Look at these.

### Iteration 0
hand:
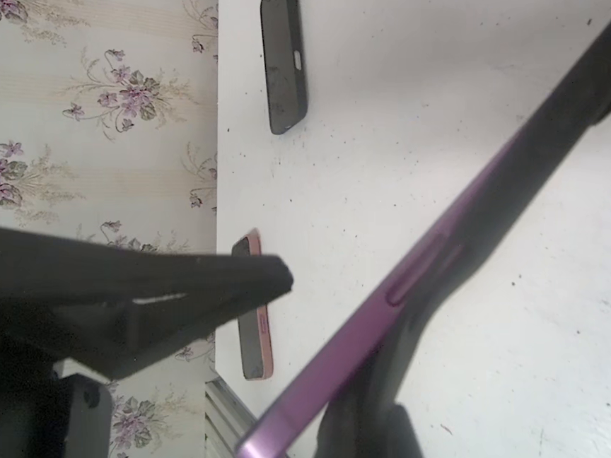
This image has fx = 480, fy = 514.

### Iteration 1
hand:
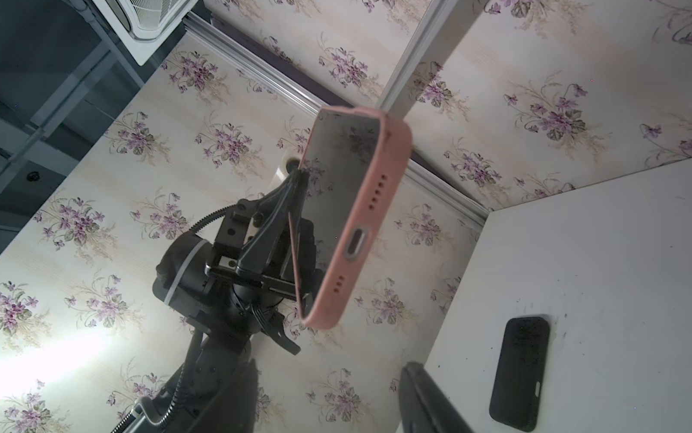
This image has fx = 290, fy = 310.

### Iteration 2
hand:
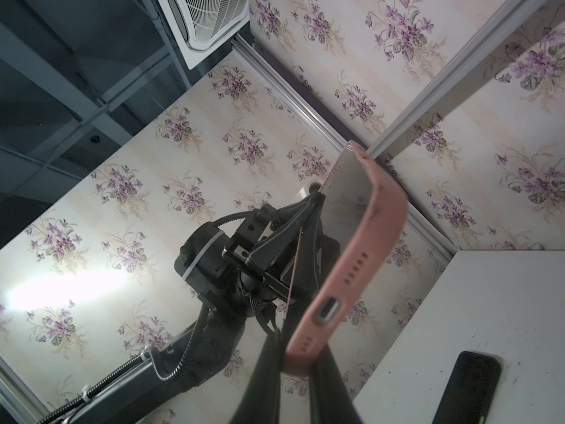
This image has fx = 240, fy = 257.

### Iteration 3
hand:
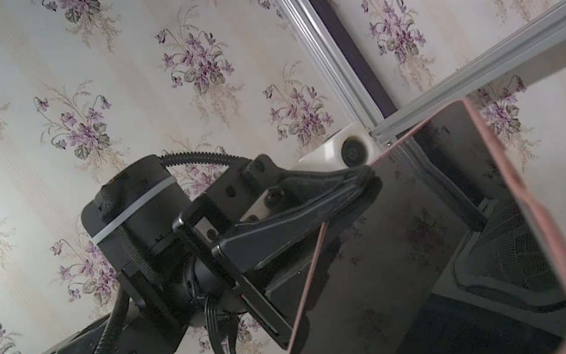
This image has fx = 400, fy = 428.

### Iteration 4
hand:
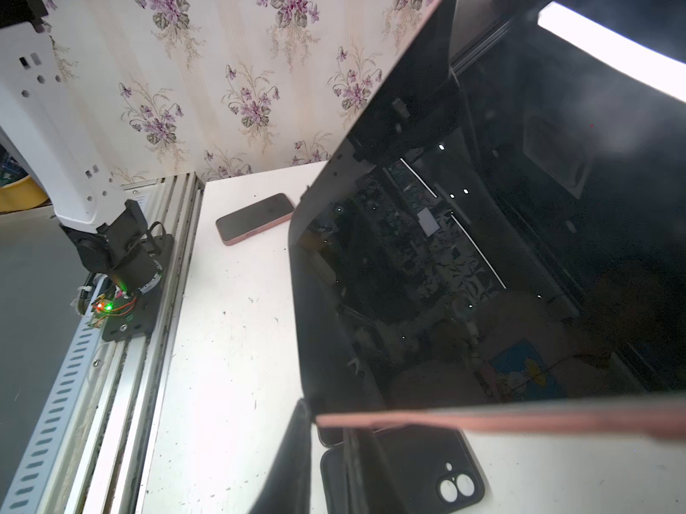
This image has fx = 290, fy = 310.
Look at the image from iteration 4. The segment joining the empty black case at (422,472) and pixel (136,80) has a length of 0.76 metres.
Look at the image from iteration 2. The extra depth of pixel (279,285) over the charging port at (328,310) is 0.15 metres.
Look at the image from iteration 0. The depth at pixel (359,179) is 0.37 metres.
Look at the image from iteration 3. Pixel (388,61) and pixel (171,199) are 0.61 metres apart.
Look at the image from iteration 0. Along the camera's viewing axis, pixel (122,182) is 0.73 metres out.
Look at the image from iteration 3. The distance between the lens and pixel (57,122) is 0.68 metres.
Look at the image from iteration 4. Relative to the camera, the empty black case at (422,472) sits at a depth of 0.30 metres.
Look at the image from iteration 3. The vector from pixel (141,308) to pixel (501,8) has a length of 0.56 metres.
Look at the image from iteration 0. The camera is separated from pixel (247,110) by 0.60 metres.
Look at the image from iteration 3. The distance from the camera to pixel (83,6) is 0.72 metres.
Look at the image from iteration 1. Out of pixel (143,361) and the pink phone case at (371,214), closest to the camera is the pink phone case at (371,214).
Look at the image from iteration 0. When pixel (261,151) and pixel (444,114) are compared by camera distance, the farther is pixel (261,151).
